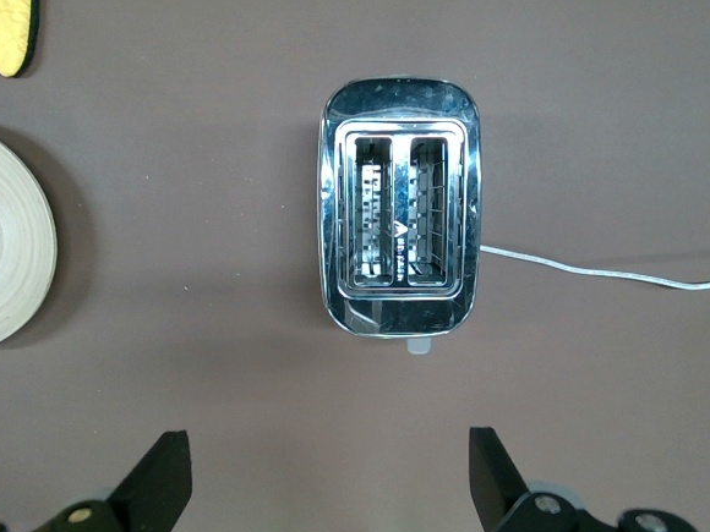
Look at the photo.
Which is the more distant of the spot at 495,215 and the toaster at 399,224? The spot at 495,215.
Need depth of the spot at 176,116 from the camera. 0.618 m.
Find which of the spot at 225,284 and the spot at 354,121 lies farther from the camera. The spot at 225,284.
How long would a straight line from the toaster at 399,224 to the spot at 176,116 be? 0.358 m.
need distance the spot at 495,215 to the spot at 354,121 0.276 m.
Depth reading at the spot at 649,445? 0.663 m.
